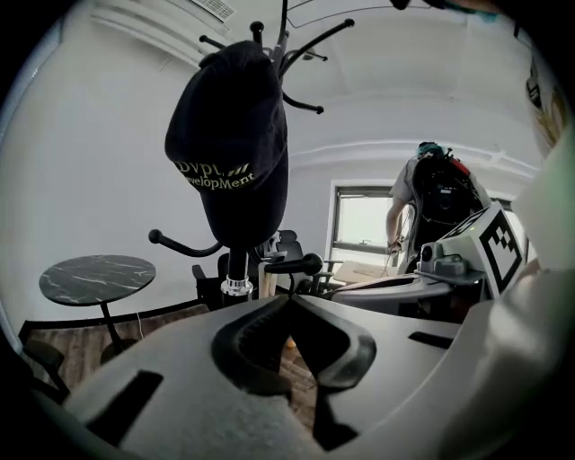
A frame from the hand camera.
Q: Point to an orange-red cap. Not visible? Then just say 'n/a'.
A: n/a
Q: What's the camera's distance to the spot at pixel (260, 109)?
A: Approximately 9 cm
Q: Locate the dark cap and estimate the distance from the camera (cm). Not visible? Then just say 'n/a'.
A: (233, 153), 9 cm
